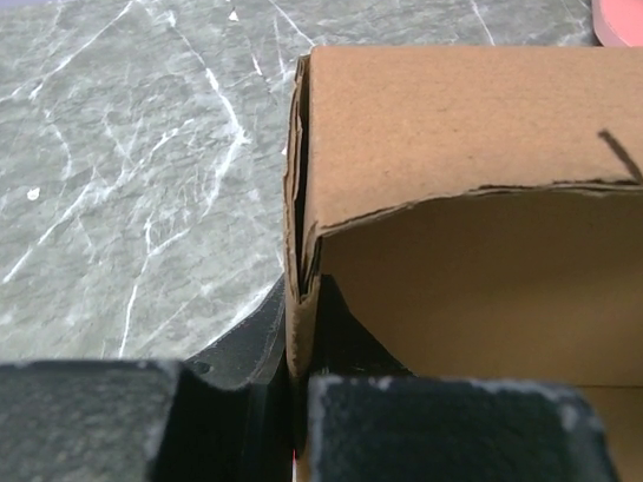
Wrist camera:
Question: which of pixel (99, 466) and pixel (526, 21) does the camera see from farther away
Answer: pixel (526, 21)

Question: Could you estimate how far pixel (519, 309) is from the camera? A rough figure will do.
Answer: 7 inches

Question: How far back is pixel (570, 2) relative to pixel (222, 136), as seen by the camera? A rough figure will do.
Answer: 5 inches

Question: distance camera pixel (568, 44)
A rough figure will do.
Answer: 16 inches

Question: Let me know the depth of pixel (276, 335). A rough figure will do.
Answer: 4 inches

Question: how far pixel (568, 44) from pixel (519, 309)
A rough figure will do.
Answer: 14 inches

Question: What is the direct line distance between pixel (99, 466) and pixel (526, 21)? A rough figure will do.
Answer: 20 inches

